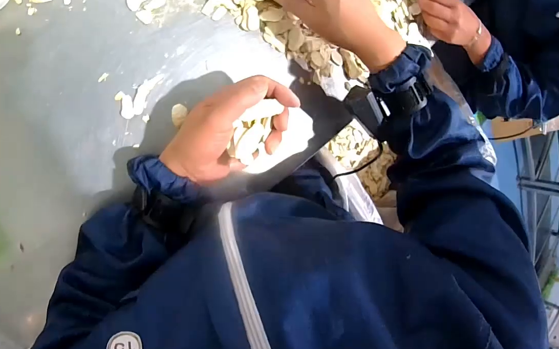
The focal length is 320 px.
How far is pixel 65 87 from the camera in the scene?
285 millimetres

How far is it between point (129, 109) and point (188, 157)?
0.10m

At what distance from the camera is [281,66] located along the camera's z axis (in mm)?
381

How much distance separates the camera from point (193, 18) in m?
0.33

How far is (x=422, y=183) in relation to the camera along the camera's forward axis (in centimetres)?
33.6

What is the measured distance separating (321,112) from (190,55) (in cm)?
18.7

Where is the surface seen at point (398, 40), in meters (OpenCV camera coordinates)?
(0.133, -0.136, 0.301)

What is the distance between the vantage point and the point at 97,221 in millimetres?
277

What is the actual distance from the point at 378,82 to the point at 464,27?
255mm

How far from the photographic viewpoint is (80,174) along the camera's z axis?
12.19 inches

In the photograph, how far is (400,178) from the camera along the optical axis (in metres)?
0.37

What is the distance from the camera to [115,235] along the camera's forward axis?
0.884 feet

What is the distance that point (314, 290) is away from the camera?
195 mm

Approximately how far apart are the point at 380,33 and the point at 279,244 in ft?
0.75

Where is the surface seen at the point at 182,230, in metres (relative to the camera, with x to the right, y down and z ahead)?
(-0.097, 0.059, 0.311)

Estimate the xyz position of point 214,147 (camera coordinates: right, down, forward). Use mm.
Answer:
(-61, -26, 293)

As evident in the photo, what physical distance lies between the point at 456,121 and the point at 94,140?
403 mm

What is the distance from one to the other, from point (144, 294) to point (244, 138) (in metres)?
0.17
